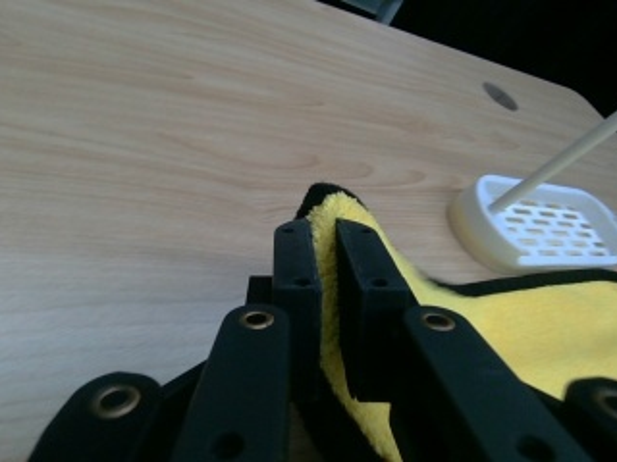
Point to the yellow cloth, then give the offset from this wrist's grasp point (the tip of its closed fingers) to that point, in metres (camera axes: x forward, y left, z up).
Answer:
(548, 326), offset (0.151, -0.145, -0.051)

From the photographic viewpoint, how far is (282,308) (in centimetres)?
7.5

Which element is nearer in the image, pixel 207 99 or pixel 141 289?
pixel 141 289

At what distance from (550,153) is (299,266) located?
1.530ft

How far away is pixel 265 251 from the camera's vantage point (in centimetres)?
20.6

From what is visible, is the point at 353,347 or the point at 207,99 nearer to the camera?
the point at 353,347

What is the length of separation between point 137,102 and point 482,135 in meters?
0.317

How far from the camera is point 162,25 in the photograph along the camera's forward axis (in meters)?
0.281

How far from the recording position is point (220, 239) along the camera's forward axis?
0.650 feet

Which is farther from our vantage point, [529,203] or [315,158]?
[529,203]

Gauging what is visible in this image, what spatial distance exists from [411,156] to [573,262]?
135 mm

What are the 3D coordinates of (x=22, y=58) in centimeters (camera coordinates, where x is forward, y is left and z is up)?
(20.8, 15.0, 9.0)

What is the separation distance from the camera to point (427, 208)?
291 mm

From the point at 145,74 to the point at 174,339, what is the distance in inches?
6.54

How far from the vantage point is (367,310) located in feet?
0.246

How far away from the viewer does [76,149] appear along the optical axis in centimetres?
19.1

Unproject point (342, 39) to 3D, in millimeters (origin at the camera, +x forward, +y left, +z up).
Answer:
(400, -31, 182)

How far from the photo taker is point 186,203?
0.202 meters
